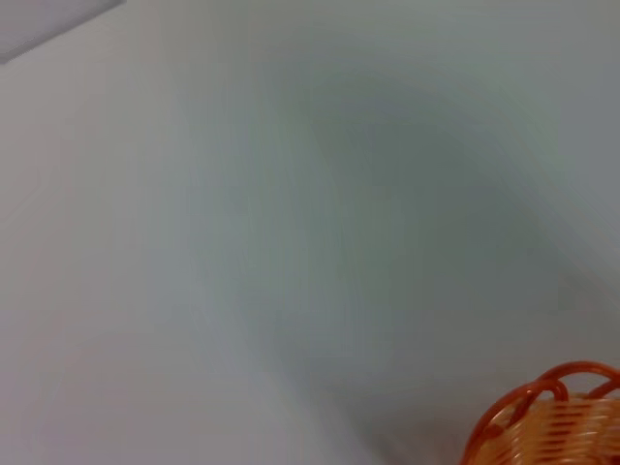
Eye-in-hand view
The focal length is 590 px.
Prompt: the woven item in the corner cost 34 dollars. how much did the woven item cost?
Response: 34 dollars

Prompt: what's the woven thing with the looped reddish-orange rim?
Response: it looks like a wicker basket.

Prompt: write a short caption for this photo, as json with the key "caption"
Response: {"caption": "a woven basket peeking into the corner of a plain, pale surface"}

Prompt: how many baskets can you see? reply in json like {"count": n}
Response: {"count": 1}

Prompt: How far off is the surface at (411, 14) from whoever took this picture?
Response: 31.5 centimetres

